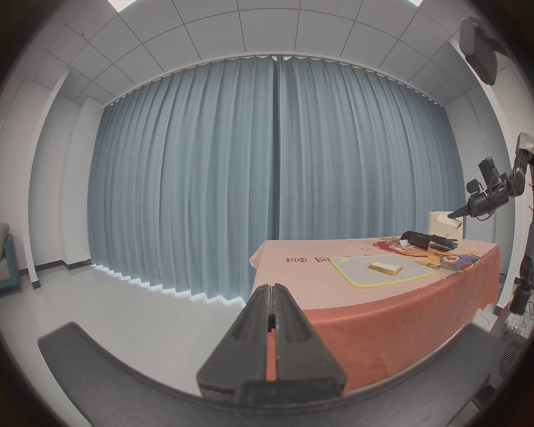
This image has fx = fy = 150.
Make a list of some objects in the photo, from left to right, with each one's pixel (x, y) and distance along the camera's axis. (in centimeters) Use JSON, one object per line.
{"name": "blue-gray curtain", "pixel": [180, 185], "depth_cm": 130.8}
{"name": "yellow-edged cutting board", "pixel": [355, 270], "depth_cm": 32.6}
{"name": "bread slice", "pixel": [392, 270], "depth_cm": 26.6}

